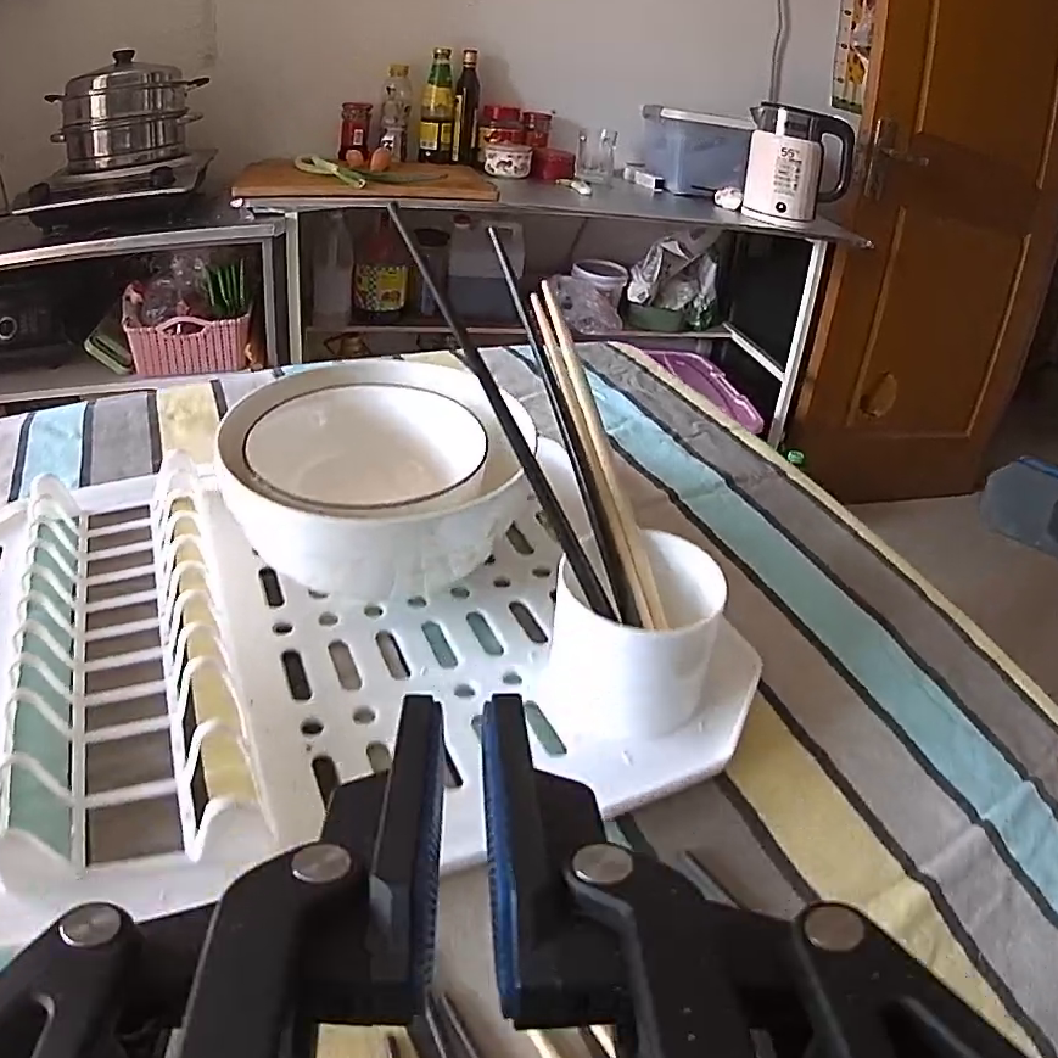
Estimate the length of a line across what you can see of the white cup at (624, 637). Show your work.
True size ≈ 6.1 cm
Endpoints: (555, 624), (712, 654)
Size in pixels = sqrt((712 - 555)^2 + (654 - 624)^2) = 160 px
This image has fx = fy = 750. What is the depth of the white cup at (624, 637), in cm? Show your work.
Distance from the camera = focal length * true size / size in pixels = 750 * 6.1 / 160 = 28.6 cm
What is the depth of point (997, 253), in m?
1.410
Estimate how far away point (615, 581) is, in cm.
29.1
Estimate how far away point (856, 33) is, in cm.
127.2
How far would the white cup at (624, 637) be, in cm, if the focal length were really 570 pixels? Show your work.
Distance from the camera = focal length * true size / size in pixels = 570 * 6.1 / 160 = 21.7 cm
